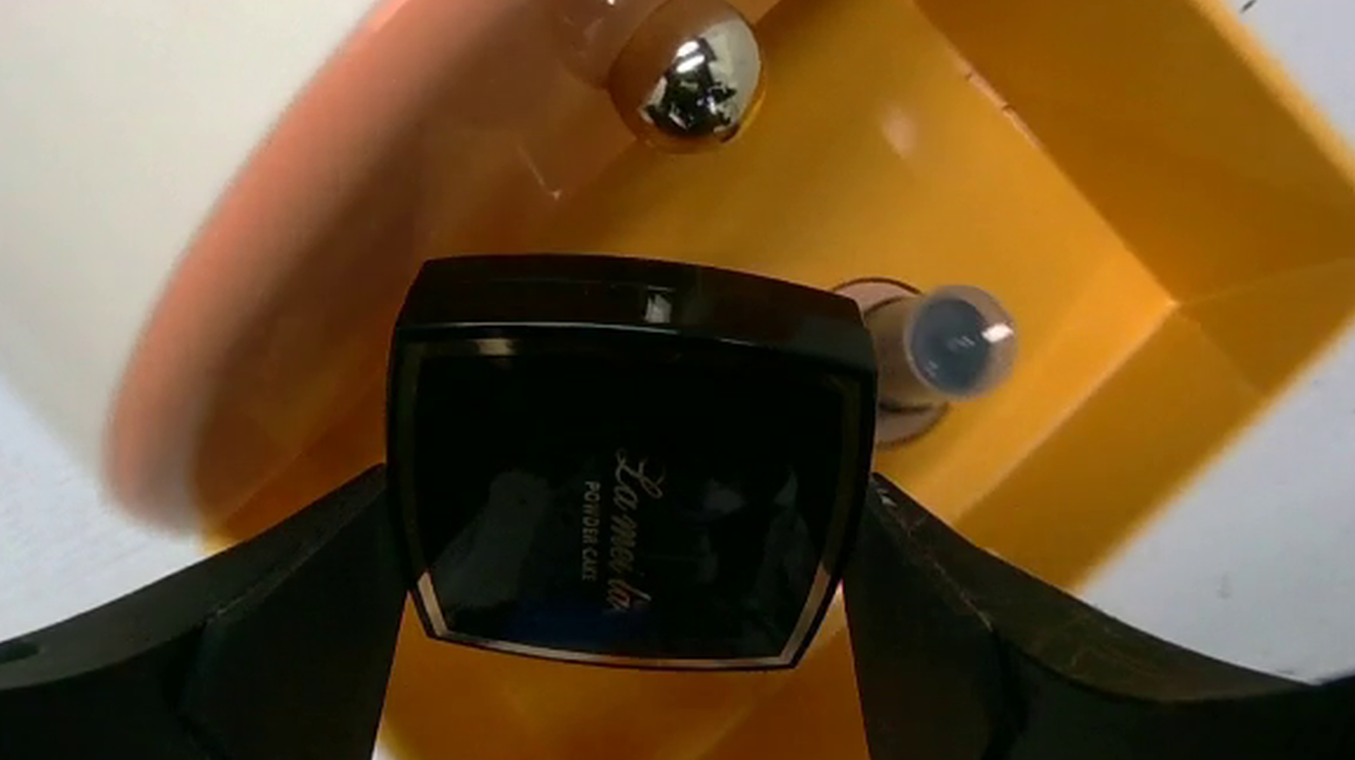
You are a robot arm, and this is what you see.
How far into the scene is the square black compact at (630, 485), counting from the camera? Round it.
Approx. 13 cm.

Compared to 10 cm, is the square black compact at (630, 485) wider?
No.

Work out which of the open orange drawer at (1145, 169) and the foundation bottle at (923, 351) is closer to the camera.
The foundation bottle.

